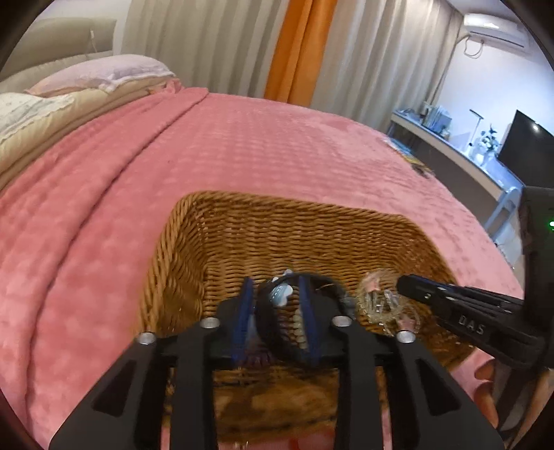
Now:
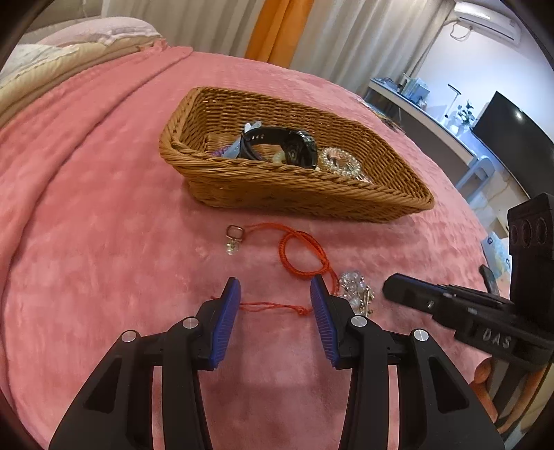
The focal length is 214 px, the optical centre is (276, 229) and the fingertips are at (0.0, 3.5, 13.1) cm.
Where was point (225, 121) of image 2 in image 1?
[230, 239]
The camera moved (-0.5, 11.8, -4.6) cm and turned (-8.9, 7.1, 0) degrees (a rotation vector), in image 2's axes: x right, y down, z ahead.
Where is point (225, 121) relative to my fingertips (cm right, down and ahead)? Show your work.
In image 1: (230, 239)
Lens distortion: too large to triangulate
Estimated depth ≈ 24.3 cm
Right of the camera ≈ -6.5 cm
Down from the camera ≈ -13.8 cm
From the fingertips = (right, down, depth) − fingertips = (-6.5, -13.8, 24.3) − (0.0, 3.5, 13.1) = (-6.5, -17.3, 11.2) cm
Between the fingers? no
